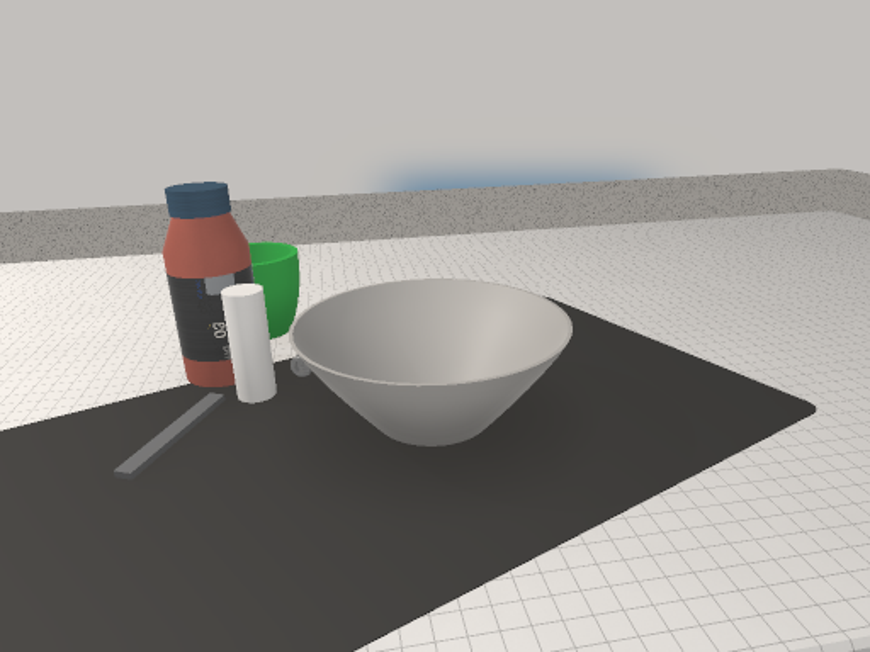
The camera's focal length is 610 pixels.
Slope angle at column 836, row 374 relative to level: 0°
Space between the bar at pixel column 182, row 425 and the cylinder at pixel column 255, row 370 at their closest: 0.6 cm
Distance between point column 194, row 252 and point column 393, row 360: 11.2 cm
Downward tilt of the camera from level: 22°
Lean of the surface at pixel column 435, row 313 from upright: 35°
